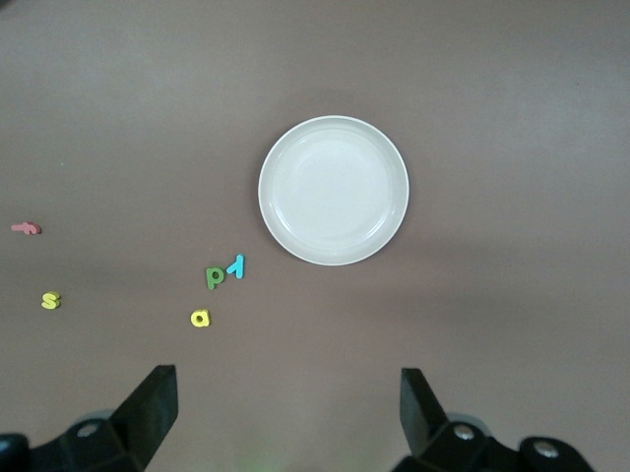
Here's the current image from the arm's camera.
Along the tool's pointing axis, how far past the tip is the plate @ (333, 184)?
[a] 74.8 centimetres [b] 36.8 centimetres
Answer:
b
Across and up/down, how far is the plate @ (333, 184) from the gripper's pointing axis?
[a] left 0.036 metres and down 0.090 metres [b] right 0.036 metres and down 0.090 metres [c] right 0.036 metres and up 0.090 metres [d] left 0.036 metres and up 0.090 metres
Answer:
c
